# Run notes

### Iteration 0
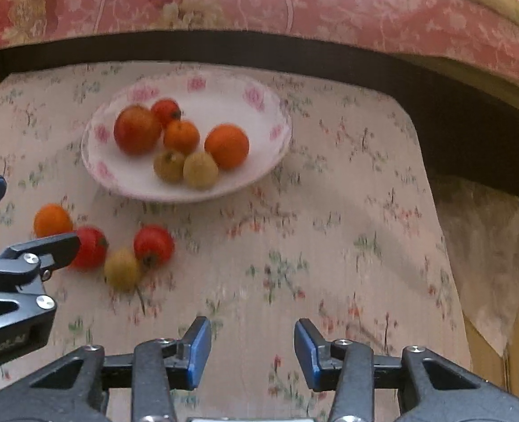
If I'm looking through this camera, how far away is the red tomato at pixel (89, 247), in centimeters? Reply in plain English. Depth: 20.6 cm.

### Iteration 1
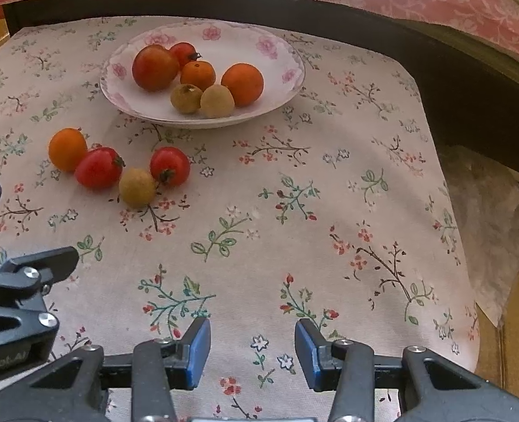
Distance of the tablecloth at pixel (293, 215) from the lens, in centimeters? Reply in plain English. Depth: 22.9 cm.
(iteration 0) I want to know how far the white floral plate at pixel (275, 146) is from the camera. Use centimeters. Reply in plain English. The white floral plate at pixel (275, 146) sits about 27.2 cm away.

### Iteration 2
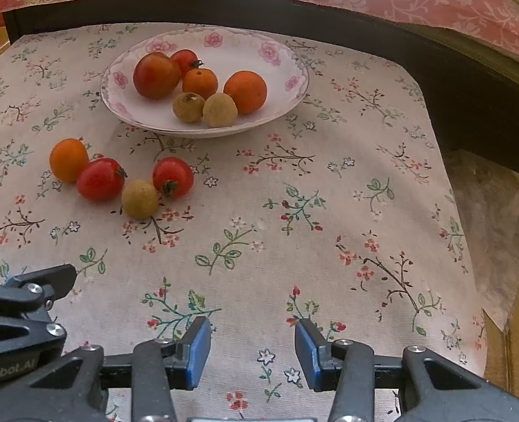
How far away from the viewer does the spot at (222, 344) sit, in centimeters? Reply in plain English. Somewhere near 17.6 cm.
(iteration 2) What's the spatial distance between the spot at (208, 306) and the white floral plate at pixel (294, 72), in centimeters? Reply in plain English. The distance is about 22.2 cm.
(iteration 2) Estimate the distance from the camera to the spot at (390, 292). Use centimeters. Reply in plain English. About 19.9 cm from the camera.

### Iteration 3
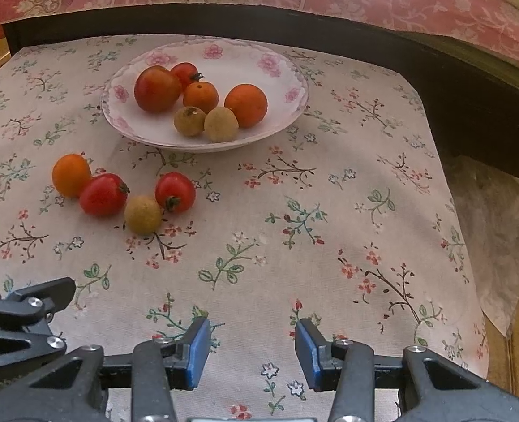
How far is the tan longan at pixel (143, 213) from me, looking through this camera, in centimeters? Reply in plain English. Maybe 20.9 cm.
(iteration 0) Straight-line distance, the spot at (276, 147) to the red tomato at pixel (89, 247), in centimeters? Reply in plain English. Roughly 16.1 cm in a straight line.
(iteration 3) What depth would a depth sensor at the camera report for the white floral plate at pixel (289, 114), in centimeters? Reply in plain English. Maybe 26.4 cm.
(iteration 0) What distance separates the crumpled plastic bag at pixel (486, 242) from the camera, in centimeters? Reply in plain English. Close to 55.0 cm.
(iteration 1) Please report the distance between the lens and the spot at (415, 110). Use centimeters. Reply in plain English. The depth is 32.3 cm.
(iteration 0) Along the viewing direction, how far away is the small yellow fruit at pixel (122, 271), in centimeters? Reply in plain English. It's 20.2 cm away.
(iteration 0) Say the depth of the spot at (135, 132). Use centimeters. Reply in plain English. About 26.2 cm.
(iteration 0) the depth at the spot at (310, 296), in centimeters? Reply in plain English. About 21.7 cm.
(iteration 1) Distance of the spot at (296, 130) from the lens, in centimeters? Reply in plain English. Somewhere near 28.2 cm.
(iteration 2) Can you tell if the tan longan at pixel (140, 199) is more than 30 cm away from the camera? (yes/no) No
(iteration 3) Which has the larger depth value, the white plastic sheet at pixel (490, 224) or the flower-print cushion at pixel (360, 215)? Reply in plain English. The white plastic sheet, I'd say.
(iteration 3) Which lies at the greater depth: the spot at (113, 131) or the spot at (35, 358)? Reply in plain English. the spot at (113, 131)
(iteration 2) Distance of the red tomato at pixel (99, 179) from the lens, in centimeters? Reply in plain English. Roughly 21.0 cm from the viewpoint.
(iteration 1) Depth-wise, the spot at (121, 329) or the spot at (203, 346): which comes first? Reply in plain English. It looks like the spot at (203, 346) is nearer.
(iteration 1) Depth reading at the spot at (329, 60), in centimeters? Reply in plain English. 35.4 cm from the camera.
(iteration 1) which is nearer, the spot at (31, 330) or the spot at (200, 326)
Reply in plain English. I'd say the spot at (31, 330).
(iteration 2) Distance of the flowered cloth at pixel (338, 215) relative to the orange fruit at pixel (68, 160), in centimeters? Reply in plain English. Best guess: 19.9 cm.
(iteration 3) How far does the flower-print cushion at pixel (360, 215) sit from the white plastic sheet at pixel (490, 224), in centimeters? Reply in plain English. 51.1 cm or so.
